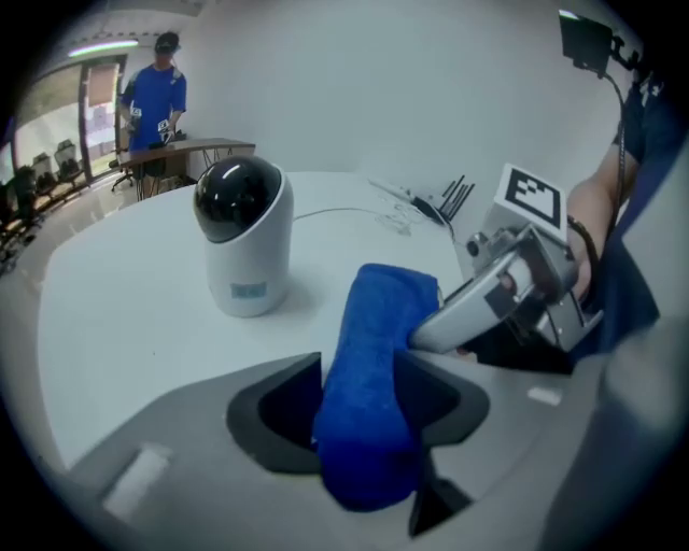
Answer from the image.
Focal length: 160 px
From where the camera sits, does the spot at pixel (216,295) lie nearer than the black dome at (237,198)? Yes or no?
No.
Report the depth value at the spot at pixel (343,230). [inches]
11.2in.
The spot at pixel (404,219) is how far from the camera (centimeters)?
46.9cm.
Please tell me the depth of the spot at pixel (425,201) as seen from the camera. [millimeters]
617mm.
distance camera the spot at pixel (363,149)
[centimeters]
80.6cm.
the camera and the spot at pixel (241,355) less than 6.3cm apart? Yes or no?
No.
